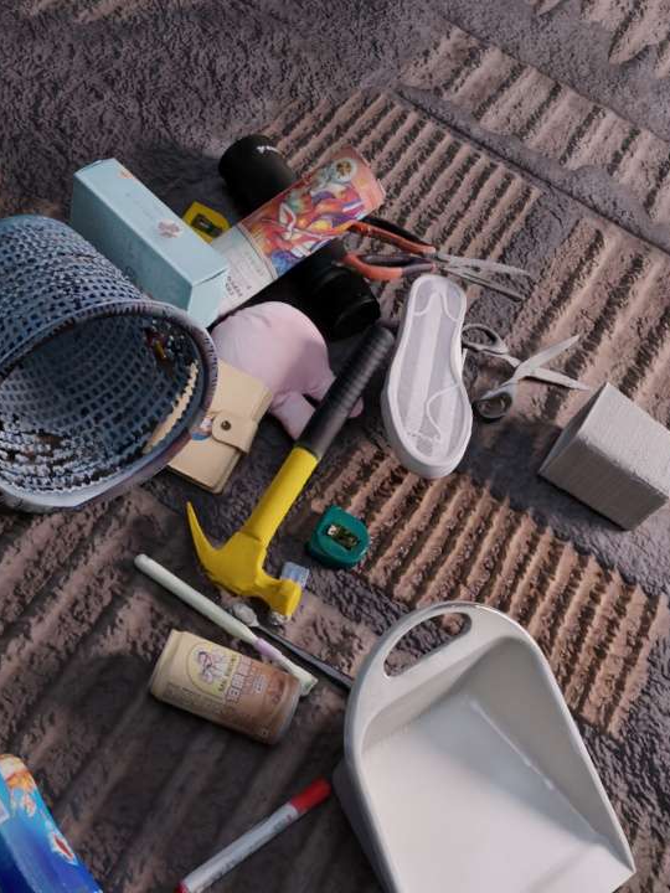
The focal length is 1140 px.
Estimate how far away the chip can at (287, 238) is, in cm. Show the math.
Edge pixels: (218, 309), (384, 191)
Physical size parallel to the image plane ≈ 20.4 cm
Size in the image = √((384 - 218)² + (309 - 191)²) = 204 px
Distance = focal length · physical size / size in the image = 1140 · 20.4 / 204 = 114.0 cm
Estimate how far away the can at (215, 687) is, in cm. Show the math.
Edge pixels: (157, 660), (294, 714)
Physical size parallel to the image plane ≈ 11.9 cm
Size in the image = √((294 - 157)² + (714 - 660)²) = 147 px
Distance = focal length · physical size / size in the image = 1140 · 11.9 / 147 = 92.3 cm
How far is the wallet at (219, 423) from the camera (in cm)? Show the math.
Edge pixels: (246, 373), (179, 474)
Physical size parallel to the image plane ≈ 11.3 cm
Size in the image = √((246 - 179)² + (474 - 373)²) = 121 px
Distance = focal length · physical size / size in the image = 1140 · 11.3 / 121 = 106.5 cm
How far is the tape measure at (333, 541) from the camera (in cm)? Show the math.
Edge pixels: (316, 524), (365, 554)
Physical size parallel to the image plane ≈ 5.3 cm
Size in the image = √((365 - 316)² + (554 - 524)²) = 57 px
Distance = focal length · physical size / size in the image = 1140 · 5.3 / 57 = 106.0 cm
